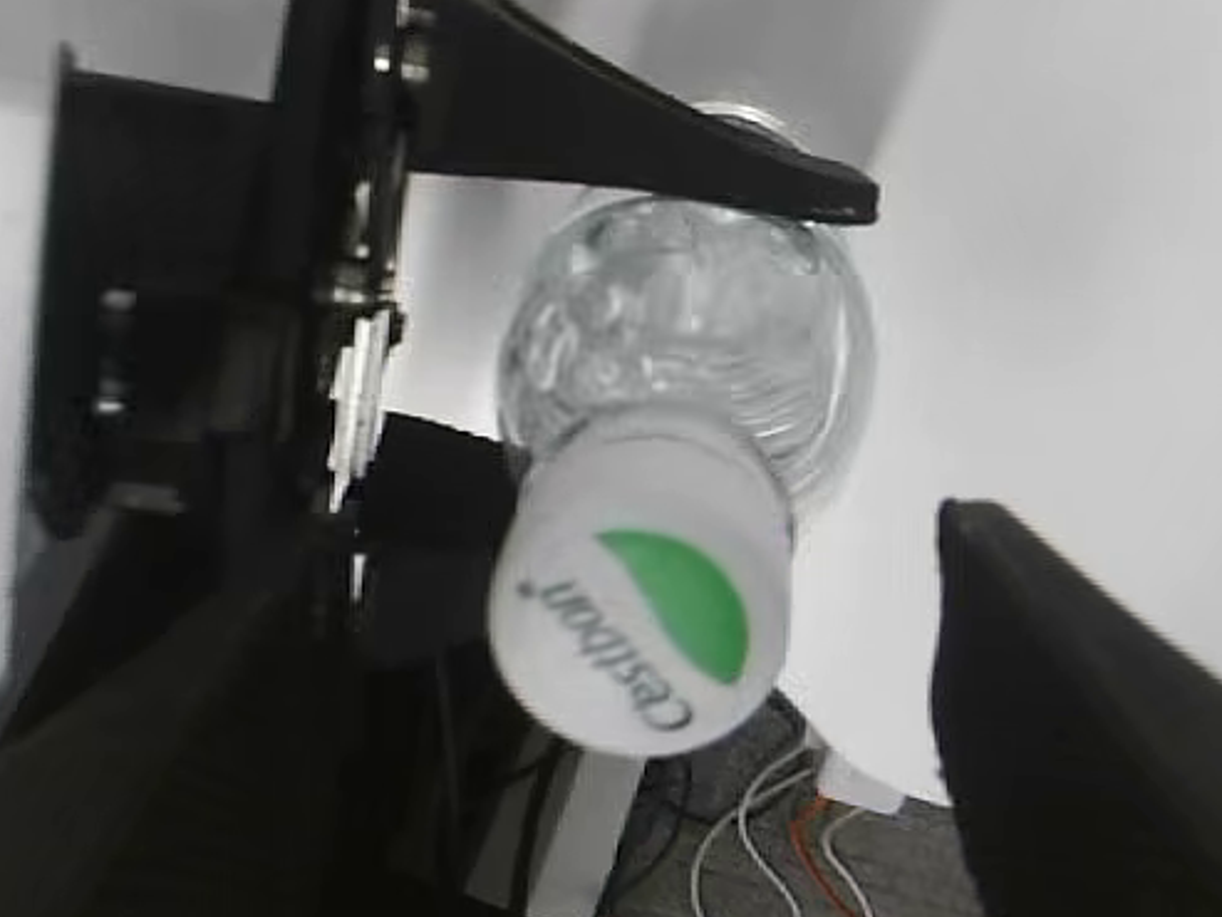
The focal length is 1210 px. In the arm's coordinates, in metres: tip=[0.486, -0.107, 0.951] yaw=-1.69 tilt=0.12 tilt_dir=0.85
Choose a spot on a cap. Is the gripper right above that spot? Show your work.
Cap: pixel (640, 598)
Going straight down, the gripper lands at: (646, 603)
Error right in the image ≈ -0.001 m
Error up in the image ≈ 0.001 m
Image right, in the arm's axes = (cos(yaw), sin(yaw)) = (cos(-1.69), sin(-1.69)) = (-0.119, -0.993)
Image up, in the arm's axes = (-sin(yaw), cos(yaw)) = (0.993, -0.119)
Move = error right × image right + error up × image up = -0.001 × (-0.119, -0.993) + 0.001 × (0.993, -0.119) = (0.001, 0.001) m
Goal = tip + move = (0.486, -0.107) + (0.001, 0.001) = (0.487, -0.106) m
Length of the move = √(0.001² + 0.001²) = 0.001 m
Lined up (within 0.02 m)? 0.001 < 0.02, so yes
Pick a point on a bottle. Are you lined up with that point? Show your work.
Bottle: pixel (692, 333)
Going straight down, the gripper lands at: (646, 603)
Error right in the image ≈ 0.001 m
Error up in the image ≈ 0.006 m
Image right, in the arm's axes = (cos(yaw), sin(yaw)) = (cos(-1.69), sin(-1.69)) = (-0.119, -0.993)
Image up, in the arm's axes = (-sin(yaw), cos(yaw)) = (0.993, -0.119)
Move = error right × image right + error up × image up = 0.001 × (-0.119, -0.993) + 0.006 × (0.993, -0.119) = (0.006, -0.002) m
Goal = tip + move = (0.486, -0.107) + (0.006, -0.002) = (0.492, -0.109) m
Length of the move = √(0.006² + (-0.002)²) = 0.006 m
Lined up (within 0.02 m)? 0.006 < 0.02, so yes
